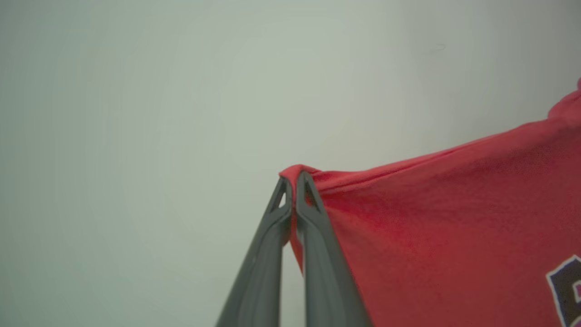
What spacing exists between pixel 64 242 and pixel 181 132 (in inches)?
11.49

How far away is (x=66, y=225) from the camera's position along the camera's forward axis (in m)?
0.391

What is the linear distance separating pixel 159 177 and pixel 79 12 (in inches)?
15.01

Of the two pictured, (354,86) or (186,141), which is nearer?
(186,141)

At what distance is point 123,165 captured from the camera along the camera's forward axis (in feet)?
1.371

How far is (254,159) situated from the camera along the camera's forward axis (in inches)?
18.15

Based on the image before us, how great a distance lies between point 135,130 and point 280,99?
11.62 inches

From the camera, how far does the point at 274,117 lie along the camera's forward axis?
470mm

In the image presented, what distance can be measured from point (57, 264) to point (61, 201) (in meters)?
0.116

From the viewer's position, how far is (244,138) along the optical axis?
0.458 m

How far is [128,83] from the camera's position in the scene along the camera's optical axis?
1.422 ft

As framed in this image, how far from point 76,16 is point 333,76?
1.808 feet

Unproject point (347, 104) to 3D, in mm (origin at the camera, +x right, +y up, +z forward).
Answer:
(134, 118, 495)

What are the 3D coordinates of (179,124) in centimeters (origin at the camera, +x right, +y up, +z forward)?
(-21.5, 6.7, 44.2)

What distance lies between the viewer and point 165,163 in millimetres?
430

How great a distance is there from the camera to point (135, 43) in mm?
442

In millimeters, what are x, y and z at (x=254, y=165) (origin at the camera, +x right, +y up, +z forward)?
(-67, -18, 461)

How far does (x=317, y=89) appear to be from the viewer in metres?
0.487

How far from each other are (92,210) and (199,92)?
298mm
